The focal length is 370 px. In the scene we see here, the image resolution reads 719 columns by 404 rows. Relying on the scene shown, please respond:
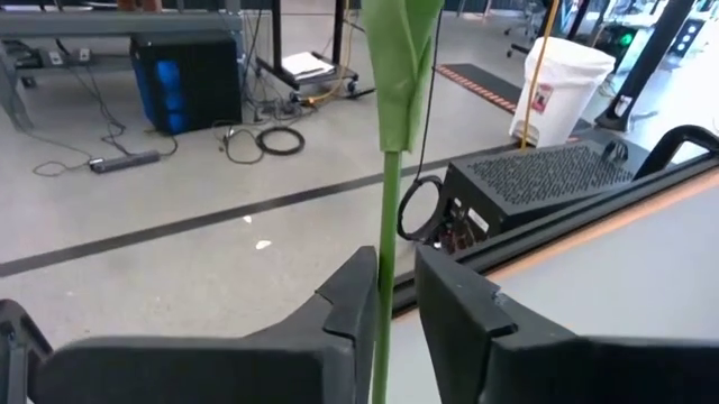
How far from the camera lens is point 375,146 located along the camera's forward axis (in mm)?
2208

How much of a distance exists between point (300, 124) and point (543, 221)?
213.7cm

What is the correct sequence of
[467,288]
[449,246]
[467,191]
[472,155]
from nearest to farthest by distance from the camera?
[467,288] < [467,191] < [449,246] < [472,155]

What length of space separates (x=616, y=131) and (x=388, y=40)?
339.2 cm

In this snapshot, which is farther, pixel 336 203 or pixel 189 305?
pixel 336 203

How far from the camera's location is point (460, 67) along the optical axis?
3497 millimetres

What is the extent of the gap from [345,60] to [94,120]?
1.944m

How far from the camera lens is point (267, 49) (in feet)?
9.078

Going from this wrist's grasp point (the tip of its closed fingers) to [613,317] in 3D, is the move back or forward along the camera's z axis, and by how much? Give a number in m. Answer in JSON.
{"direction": "forward", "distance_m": 0.168}

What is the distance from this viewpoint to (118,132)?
2.024m

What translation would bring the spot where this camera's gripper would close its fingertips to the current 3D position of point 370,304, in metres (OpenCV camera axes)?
(-0.008, 0.002, -0.032)

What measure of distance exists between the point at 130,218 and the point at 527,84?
7.528ft

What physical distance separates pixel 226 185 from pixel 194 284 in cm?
60.3

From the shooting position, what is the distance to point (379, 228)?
1623 mm

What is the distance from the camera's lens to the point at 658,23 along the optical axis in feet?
8.076

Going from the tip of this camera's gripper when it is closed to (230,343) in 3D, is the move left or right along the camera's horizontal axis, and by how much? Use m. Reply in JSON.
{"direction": "left", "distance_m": 0.023}

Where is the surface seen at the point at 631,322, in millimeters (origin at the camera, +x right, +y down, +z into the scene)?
(206, 90, 276)

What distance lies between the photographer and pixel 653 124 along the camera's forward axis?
2.997 metres

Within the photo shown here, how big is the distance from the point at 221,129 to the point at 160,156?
40.8 centimetres

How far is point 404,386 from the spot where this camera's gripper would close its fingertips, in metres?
0.143

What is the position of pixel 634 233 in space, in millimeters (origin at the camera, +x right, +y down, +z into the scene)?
(276, 29, 365)

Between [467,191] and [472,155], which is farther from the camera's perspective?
[472,155]

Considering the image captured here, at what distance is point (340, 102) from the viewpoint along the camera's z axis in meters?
2.646

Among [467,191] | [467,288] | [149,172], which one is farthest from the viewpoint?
[149,172]

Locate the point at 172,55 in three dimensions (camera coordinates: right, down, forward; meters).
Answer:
(-0.962, -0.760, 1.827)

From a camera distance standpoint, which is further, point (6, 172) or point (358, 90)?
point (358, 90)

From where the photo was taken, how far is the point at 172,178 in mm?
1750
